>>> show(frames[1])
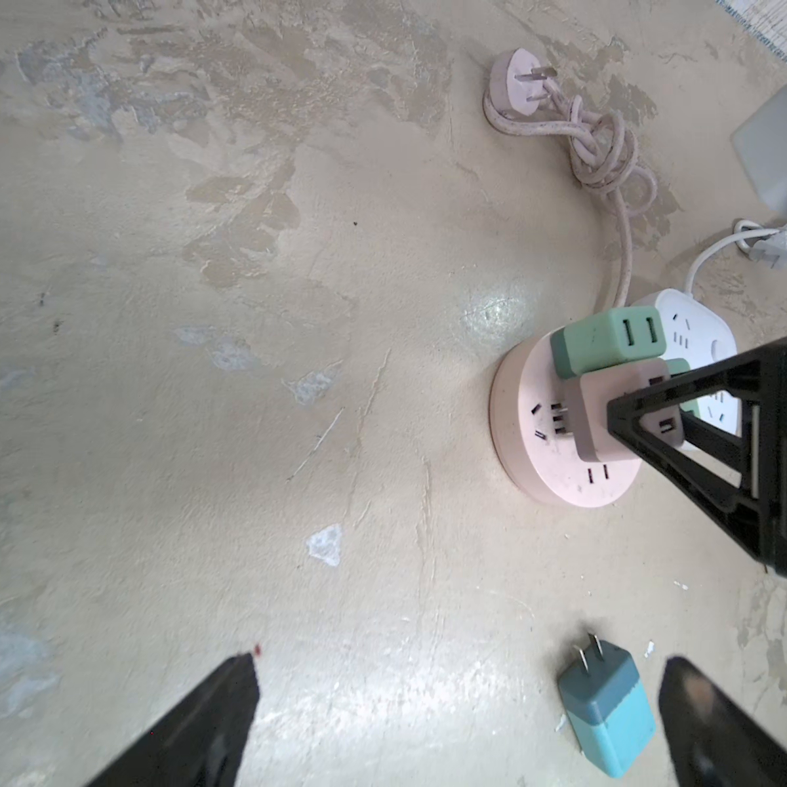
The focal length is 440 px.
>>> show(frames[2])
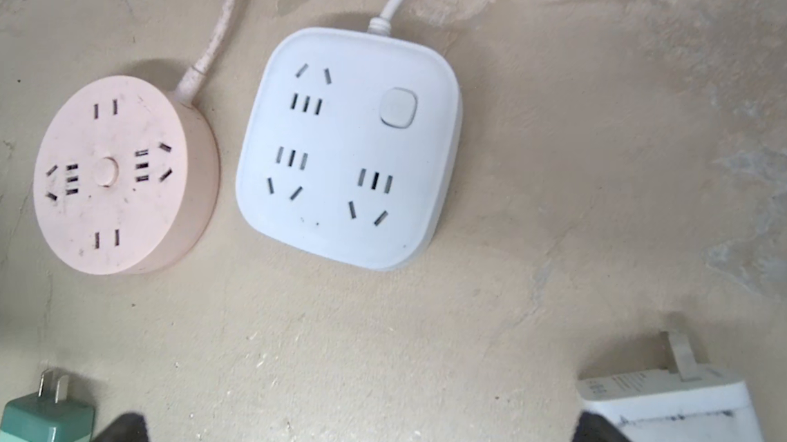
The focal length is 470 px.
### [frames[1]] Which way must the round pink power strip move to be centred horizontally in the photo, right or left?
Left

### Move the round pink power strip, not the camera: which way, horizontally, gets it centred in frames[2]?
Right

